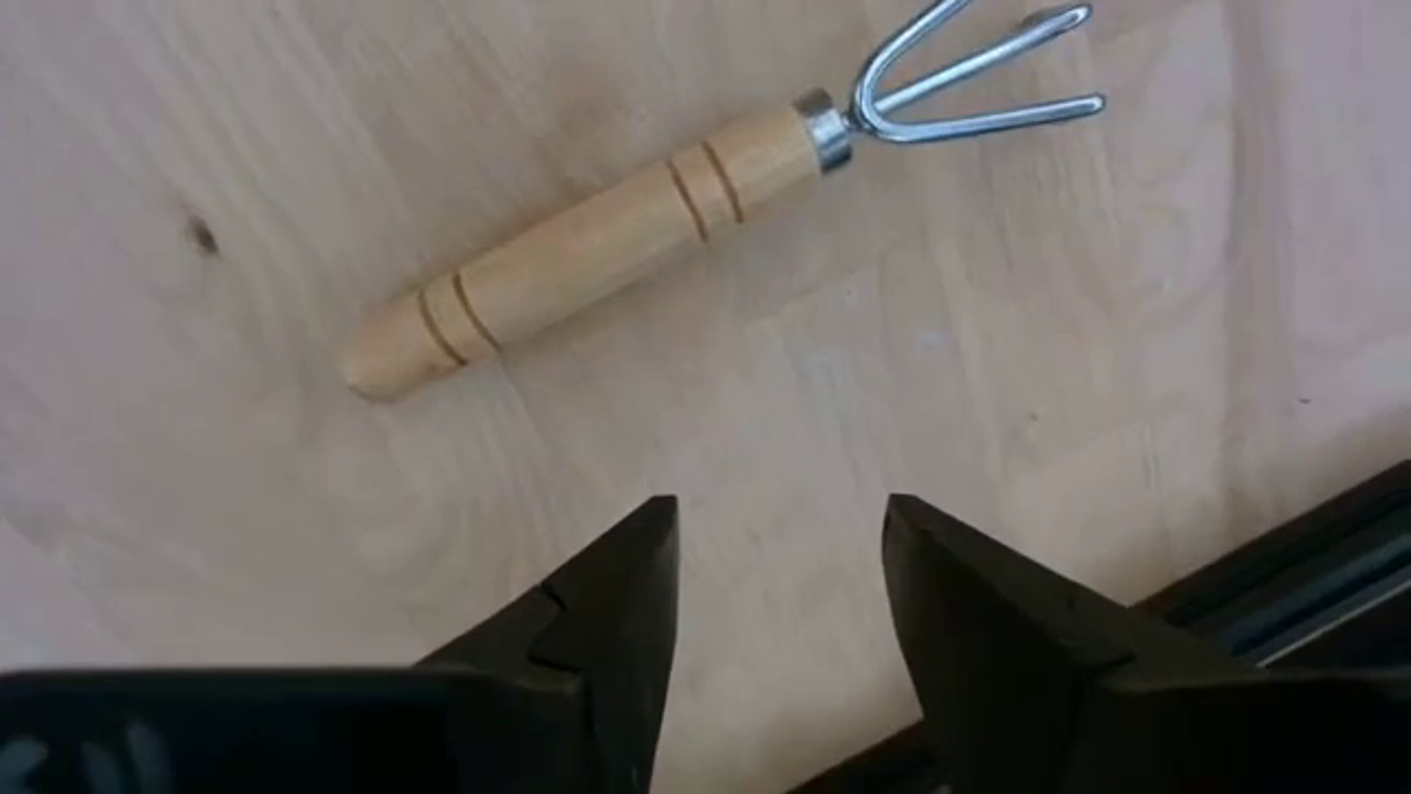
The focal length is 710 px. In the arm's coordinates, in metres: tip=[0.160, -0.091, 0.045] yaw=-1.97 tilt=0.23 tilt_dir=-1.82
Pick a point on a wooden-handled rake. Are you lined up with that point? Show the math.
Wooden-handled rake: at (662, 210)
Spot straight below the gripper: (705, 411)
Offset right in the picture ≈ -0.012 m
Offset up in the picture ≈ 0.045 m
Picture right, in the arm's axes = (cos(yaw), sin(yaw)) = (cos(-1.97), sin(-1.97)) = (-0.389, -0.921)
Picture up, in the arm's axes = (-sin(yaw), cos(yaw)) = (0.921, -0.389)
Move = offset right · picture right + offset up · picture up = -0.012 · (-0.389, -0.921) + 0.045 · (0.921, -0.389) = (0.046, -0.006) m
New position = tip + move = (0.160, -0.091) + (0.046, -0.006) = (0.206, -0.097) m
Length of the move = √(0.046² + (-0.006)²) = 0.046 m
Lined up (within 0.02 m)? 0.046 ≥ 0.02, so no
